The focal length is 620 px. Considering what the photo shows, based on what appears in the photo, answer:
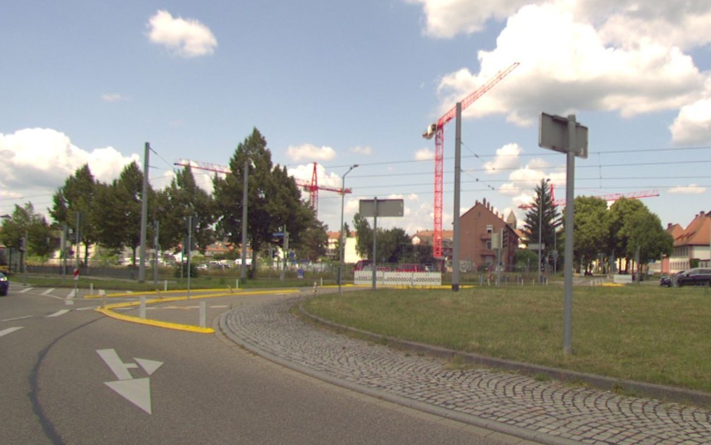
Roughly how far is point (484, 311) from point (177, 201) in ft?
191

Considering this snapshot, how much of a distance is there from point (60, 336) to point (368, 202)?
16.1m

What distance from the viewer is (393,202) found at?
2696 cm

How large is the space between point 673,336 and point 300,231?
5533 centimetres

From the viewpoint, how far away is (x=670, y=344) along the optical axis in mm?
8578

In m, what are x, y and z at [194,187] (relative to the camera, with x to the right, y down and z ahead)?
(-17.61, -3.70, 70.18)

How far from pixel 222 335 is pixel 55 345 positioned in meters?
2.88

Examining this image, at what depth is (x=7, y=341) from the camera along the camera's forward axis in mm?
12097

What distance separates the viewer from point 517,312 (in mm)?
14039

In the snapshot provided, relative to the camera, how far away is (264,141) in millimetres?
64932

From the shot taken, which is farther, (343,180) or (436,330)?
(343,180)

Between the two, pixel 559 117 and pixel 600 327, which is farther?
pixel 600 327

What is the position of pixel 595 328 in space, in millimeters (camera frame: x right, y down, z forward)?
(4297, 1845, 10650)

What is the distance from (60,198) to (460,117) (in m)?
66.2

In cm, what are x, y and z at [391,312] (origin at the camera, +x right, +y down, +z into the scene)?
(87, 209, 1466)

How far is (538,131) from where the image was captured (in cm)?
790

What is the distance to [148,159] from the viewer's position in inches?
1544

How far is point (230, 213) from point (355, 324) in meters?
52.0

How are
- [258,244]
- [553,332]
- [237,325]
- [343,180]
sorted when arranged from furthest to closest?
1. [258,244]
2. [343,180]
3. [237,325]
4. [553,332]

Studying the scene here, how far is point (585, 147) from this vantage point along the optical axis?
8.69 meters

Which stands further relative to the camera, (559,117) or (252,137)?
(252,137)

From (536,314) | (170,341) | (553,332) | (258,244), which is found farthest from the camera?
(258,244)

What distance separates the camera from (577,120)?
323 inches
